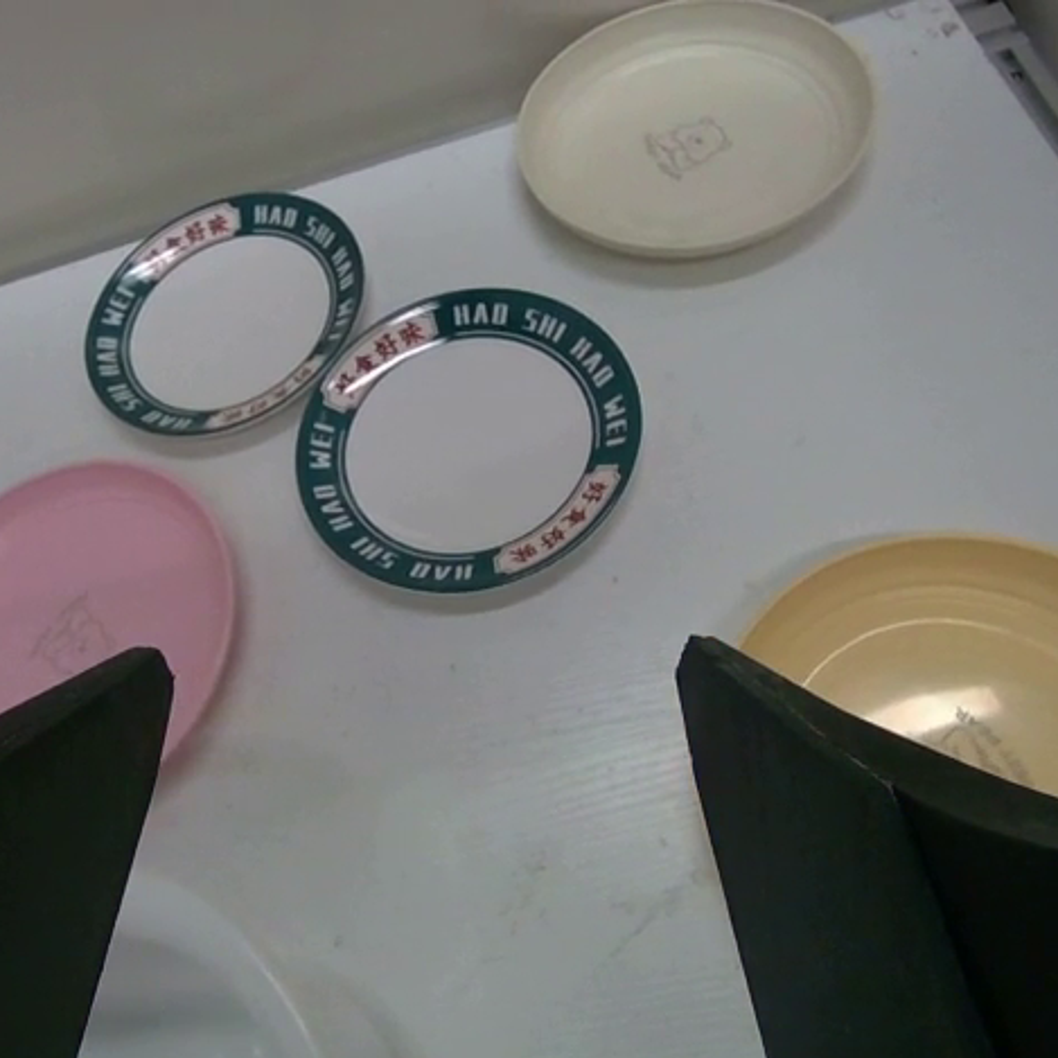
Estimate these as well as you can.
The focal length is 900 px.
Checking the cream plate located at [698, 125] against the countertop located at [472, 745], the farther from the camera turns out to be the cream plate.
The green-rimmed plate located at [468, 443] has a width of 18 centimeters.
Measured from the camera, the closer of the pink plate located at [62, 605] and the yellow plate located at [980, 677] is the yellow plate.
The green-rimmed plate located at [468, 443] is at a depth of 47 centimeters.
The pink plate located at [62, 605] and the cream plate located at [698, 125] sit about 46 centimeters from each other.
